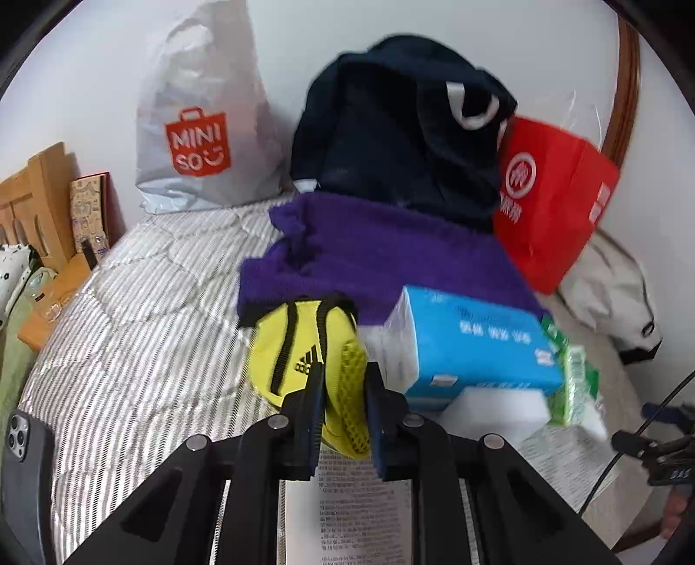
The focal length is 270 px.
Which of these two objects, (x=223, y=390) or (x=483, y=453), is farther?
(x=223, y=390)

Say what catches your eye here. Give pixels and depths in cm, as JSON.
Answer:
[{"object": "bed", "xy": [130, 304], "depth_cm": 20.7}, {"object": "yellow pouch", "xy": [304, 352], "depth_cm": 13.7}, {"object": "tissue pack", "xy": [474, 343], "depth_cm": 17.4}]

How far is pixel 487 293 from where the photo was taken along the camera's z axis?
1.066ft

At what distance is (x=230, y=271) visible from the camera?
270mm

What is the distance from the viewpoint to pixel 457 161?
1.099ft

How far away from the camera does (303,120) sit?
0.362m

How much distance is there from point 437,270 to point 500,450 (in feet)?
0.986

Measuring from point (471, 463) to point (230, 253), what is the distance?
0.306 m

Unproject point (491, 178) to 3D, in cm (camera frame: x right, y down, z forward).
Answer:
(27.0, -22.3, 39.2)

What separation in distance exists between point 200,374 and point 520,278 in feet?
1.314

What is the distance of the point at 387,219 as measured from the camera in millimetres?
378

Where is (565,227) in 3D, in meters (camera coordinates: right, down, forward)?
(0.340, -0.114, 0.290)

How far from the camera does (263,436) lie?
0.070 m

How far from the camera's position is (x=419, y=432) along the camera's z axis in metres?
0.072

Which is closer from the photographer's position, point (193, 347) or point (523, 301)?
point (193, 347)

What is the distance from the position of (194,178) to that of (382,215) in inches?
10.99

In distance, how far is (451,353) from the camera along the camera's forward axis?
166 millimetres

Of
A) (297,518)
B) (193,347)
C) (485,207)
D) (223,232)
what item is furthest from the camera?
(485,207)
